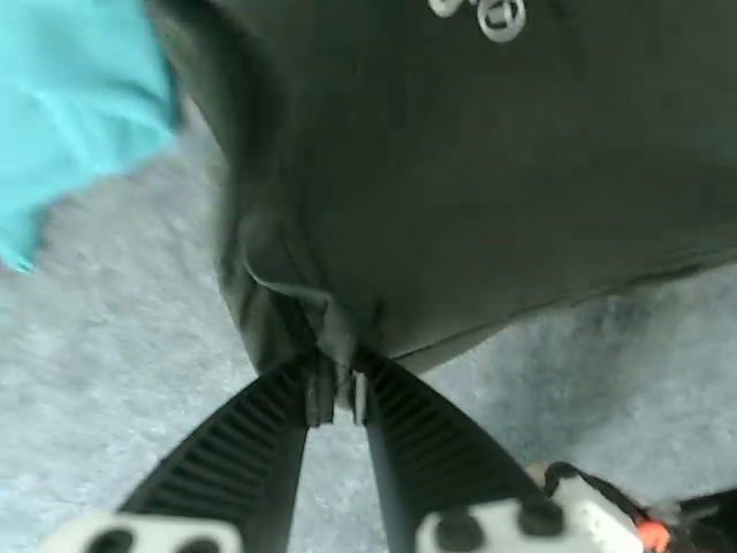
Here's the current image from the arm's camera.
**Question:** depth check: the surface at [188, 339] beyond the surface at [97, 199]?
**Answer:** yes

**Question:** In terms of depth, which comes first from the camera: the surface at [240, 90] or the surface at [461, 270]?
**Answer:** the surface at [240, 90]

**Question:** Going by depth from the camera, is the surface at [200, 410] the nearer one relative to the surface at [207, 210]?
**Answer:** no

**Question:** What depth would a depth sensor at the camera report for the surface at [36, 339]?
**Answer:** 20 cm

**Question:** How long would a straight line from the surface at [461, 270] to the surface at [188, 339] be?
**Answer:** 11 cm

